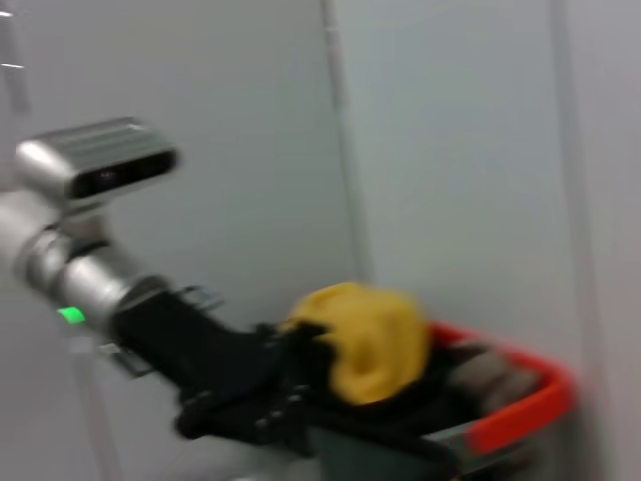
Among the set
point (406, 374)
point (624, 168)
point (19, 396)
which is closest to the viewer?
point (624, 168)

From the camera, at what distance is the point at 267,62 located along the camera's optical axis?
2.480 ft

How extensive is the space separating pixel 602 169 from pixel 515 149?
3.57 inches

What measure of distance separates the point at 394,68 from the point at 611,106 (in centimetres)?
28.8

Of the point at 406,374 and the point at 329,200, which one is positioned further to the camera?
the point at 329,200

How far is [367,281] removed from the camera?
0.840 m

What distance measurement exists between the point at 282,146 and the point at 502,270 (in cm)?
32.8

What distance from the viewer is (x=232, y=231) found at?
774mm

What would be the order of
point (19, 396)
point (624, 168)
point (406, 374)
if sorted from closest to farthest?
point (624, 168), point (406, 374), point (19, 396)

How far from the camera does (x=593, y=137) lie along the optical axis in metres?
0.473

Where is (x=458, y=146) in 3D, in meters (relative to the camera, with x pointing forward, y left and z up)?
(0.616, -0.133, 0.097)

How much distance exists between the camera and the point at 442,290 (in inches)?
27.42

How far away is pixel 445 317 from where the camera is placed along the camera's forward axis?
702 millimetres

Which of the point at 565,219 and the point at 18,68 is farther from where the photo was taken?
the point at 18,68

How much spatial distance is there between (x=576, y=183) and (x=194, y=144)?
0.444 meters

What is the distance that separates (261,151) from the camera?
0.771 m

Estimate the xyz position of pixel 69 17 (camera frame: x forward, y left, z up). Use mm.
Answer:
(671, 282, 246)

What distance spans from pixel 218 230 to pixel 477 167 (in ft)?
1.105

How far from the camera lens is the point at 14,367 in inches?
27.64

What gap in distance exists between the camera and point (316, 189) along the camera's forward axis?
803 mm

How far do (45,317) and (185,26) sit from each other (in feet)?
1.231

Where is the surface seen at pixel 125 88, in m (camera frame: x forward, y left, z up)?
(0.703, 0.232, 0.176)

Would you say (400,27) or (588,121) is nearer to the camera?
(588,121)
